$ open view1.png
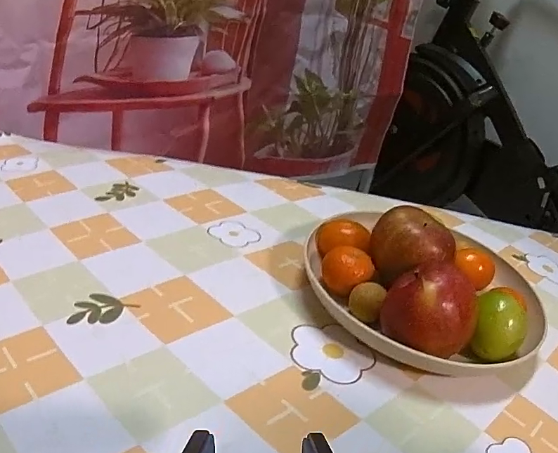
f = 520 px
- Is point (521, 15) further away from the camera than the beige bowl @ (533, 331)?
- Yep.
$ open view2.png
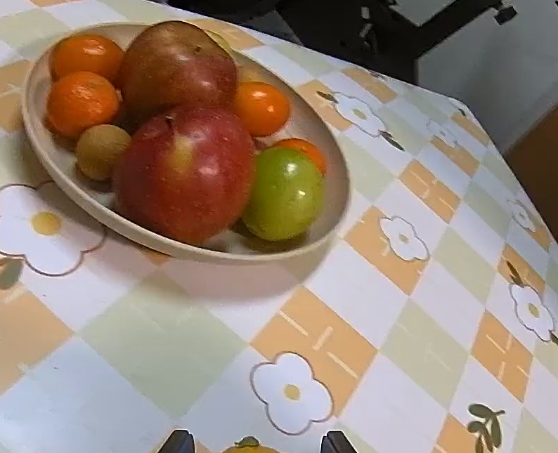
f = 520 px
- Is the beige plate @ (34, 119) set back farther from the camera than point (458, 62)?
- Nope.
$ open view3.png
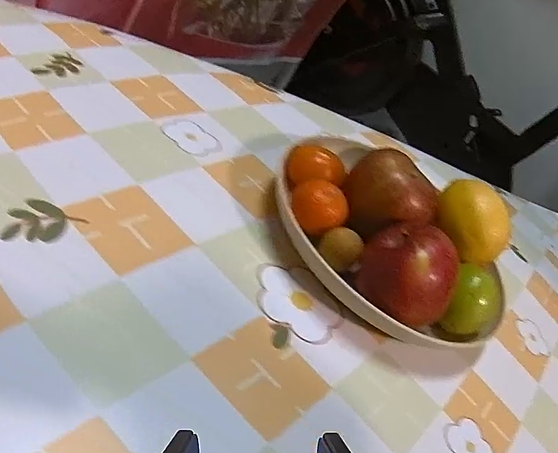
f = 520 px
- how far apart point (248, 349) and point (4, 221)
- 14.4cm.
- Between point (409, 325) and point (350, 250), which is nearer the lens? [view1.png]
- Point (409, 325).
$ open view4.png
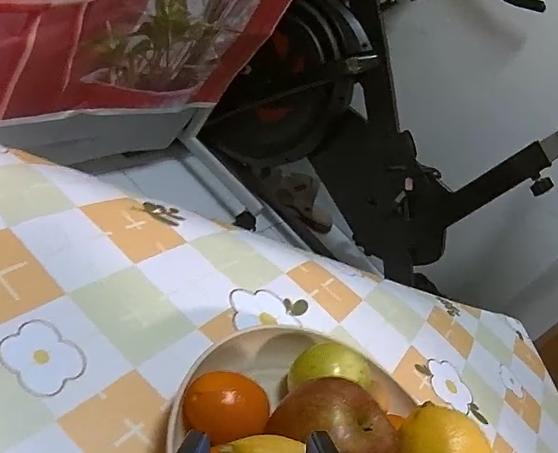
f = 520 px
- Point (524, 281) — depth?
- 137.0cm.
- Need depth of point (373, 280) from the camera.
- 47.3cm.
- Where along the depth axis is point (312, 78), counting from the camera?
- 122.7cm.
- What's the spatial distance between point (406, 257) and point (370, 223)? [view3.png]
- 5.6cm.
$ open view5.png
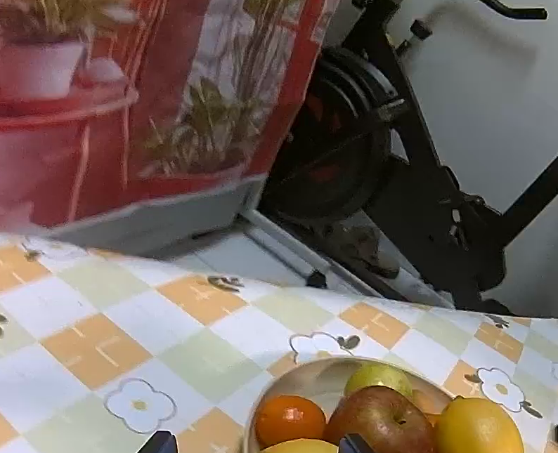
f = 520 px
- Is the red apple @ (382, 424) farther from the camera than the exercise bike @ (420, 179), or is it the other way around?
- The exercise bike.
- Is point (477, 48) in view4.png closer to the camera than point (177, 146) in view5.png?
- Nope.
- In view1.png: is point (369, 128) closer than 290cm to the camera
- Yep.
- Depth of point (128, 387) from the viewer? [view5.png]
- 30.6cm.
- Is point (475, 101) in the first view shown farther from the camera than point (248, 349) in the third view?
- Yep.
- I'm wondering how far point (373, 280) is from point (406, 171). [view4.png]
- 59.8cm.
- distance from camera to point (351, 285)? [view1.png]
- 36.2cm.
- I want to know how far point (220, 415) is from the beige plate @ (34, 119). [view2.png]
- 16.4cm.
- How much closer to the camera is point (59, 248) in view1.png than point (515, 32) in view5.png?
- 92.7cm.
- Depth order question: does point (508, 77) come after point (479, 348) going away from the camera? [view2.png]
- Yep.
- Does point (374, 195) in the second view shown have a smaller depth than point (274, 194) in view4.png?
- Yep.
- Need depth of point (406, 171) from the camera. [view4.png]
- 102.4cm.
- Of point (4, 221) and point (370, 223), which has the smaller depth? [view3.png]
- Point (4, 221).
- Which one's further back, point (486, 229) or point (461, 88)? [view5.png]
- Point (461, 88).
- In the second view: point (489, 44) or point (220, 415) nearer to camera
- Point (220, 415).
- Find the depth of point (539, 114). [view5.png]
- 130.9cm.
